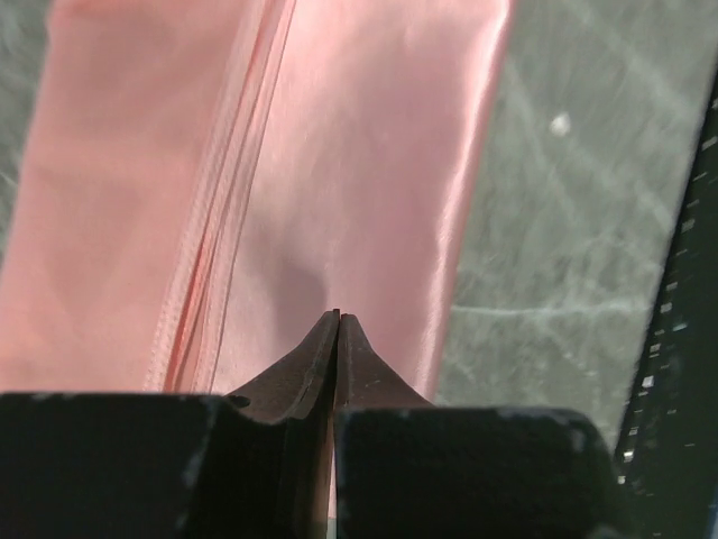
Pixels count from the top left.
Out of the surface at x=274, y=101 and the surface at x=671, y=107, closest to the camera is the surface at x=274, y=101.
The surface at x=530, y=106 has a depth from the camera of 19.6 cm.
The z-distance from the camera to the surface at x=200, y=263 is 17.3 cm.
In this image, the depth of the surface at x=312, y=32 is roughly 17.5 cm.
